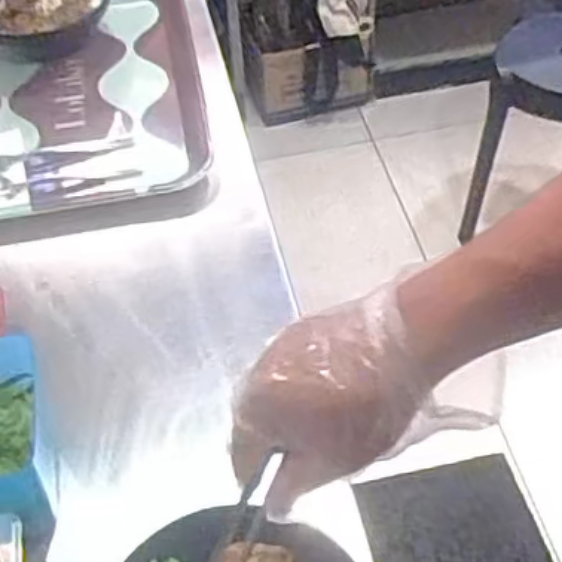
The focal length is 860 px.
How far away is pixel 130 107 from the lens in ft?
3.463

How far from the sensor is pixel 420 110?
100.72 inches

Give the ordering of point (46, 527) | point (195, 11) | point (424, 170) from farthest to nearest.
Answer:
1. point (424, 170)
2. point (195, 11)
3. point (46, 527)

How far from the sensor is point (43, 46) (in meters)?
1.131

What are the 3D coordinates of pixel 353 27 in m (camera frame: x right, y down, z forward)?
(0.196, -0.690, 2.345)

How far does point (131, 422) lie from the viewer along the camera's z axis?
0.776m

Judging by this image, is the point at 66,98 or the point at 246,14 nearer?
the point at 66,98

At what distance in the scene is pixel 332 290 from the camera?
2.215 metres

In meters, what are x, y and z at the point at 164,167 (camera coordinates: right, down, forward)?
(-0.132, -0.129, 0.969)

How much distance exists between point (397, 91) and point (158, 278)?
6.220 ft

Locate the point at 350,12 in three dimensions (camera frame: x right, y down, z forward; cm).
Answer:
(18.4, -71.6, 229.9)

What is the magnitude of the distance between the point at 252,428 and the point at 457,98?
7.472 feet

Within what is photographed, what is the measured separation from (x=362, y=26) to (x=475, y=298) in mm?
2017

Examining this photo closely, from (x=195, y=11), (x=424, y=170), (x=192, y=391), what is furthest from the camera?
(x=424, y=170)

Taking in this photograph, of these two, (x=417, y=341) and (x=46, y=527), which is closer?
(x=417, y=341)

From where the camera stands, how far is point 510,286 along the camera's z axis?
44.8cm

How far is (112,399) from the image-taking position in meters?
0.770

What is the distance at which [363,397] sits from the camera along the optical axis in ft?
1.502

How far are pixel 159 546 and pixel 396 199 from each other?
1.741 metres

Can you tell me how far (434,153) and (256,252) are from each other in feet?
5.106

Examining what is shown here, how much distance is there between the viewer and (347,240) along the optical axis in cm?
223.3

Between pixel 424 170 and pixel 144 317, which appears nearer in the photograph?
pixel 144 317

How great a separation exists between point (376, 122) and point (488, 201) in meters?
0.528
